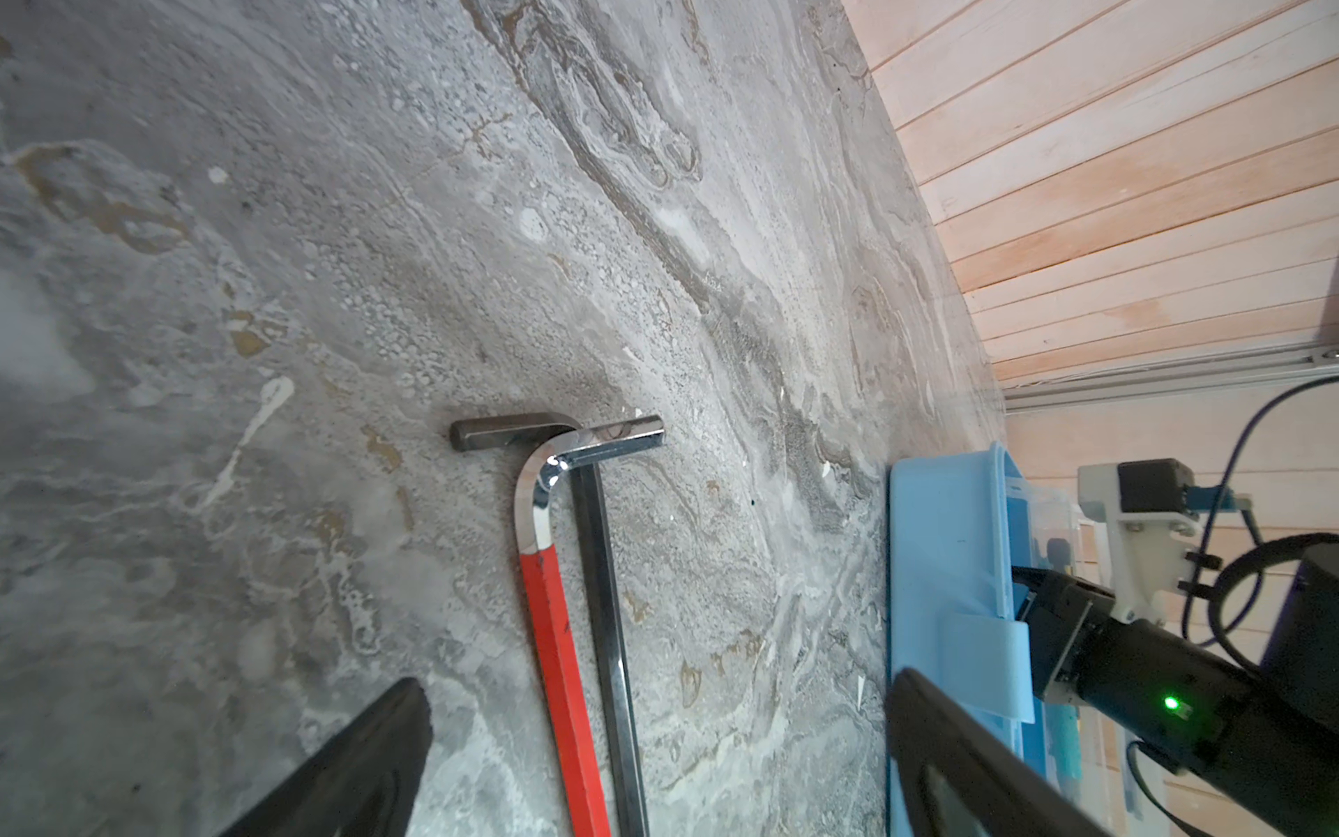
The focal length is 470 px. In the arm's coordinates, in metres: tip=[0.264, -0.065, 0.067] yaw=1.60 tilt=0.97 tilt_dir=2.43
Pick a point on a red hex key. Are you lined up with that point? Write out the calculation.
Red hex key: at (555, 637)
Where the gripper would land if lowered vertically: (506, 651)
Offset right in the image ≈ 0.009 m
Offset up in the image ≈ 0.004 m
Image right, in the arm's axes = (cos(yaw), sin(yaw)) = (cos(1.60), sin(1.60)) = (-0.029, 1.000)
Image up, in the arm's axes = (-sin(yaw), cos(yaw)) = (-1.000, -0.029)
Move = offset right × image right + offset up × image up = 0.009 × (-0.029, 1.000) + 0.004 × (-1.000, -0.029) = (-0.004, 0.009) m
New position = tip + move = (0.264, -0.065) + (-0.004, 0.009) = (0.260, -0.056) m
Distance to move = √((-0.004)² + 0.009²) = 0.010 m
Lined up (within 0.02 m)? 0.010 < 0.02, so yes
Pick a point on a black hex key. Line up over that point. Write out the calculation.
Black hex key: at (609, 579)
Where the gripper would land if lowered vertically: (506, 651)
Offset right in the image ≈ 0.031 m
Offset up in the image ≈ 0.017 m
Image right, in the arm's axes = (cos(yaw), sin(yaw)) = (cos(1.60), sin(1.60)) = (-0.029, 1.000)
Image up, in the arm's axes = (-sin(yaw), cos(yaw)) = (-1.000, -0.029)
Move = offset right × image right + offset up × image up = 0.031 × (-0.029, 1.000) + 0.017 × (-1.000, -0.029) = (-0.018, 0.031) m
New position = tip + move = (0.264, -0.065) + (-0.018, 0.031) = (0.246, -0.034) m
Distance to move = √((-0.018)² + 0.031²) = 0.036 m
Already lined up (within 0.02 m)? 0.036 ≥ 0.02, so no
